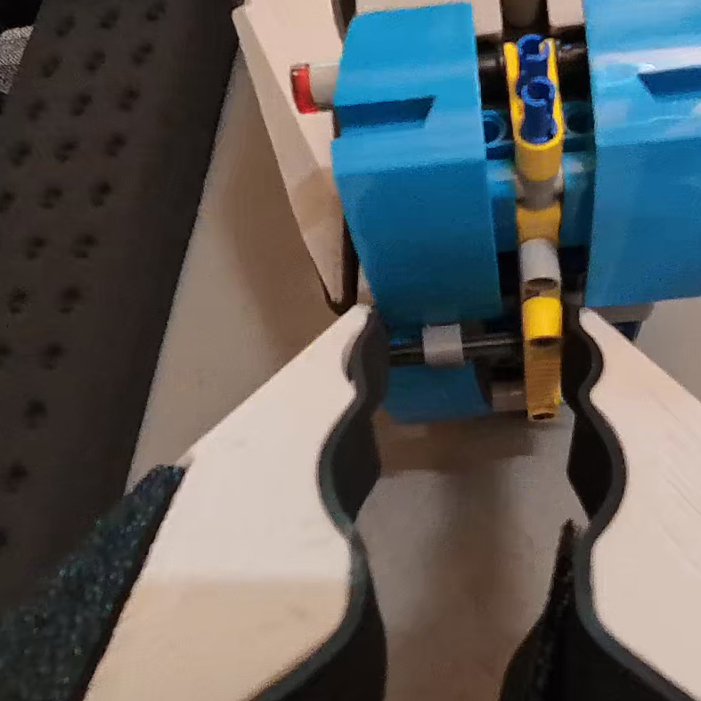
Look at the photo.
Between the point at (436,398) and the model at (419,216), the one closer to the camera is the model at (419,216).
The distance between the lens and the point at (480,607) is 0.196 m.
Depth-wise, of the point at (62,649) and the point at (103,237), the nearer is the point at (62,649).
The 3D distance between the point at (436,398) and the point at (480,607) comes to 0.069 m.
The z-distance from the camera to the point at (106,100) is 0.309 m.
Of the point at (632,497) and the point at (433,13), nearest the camera position is the point at (632,497).
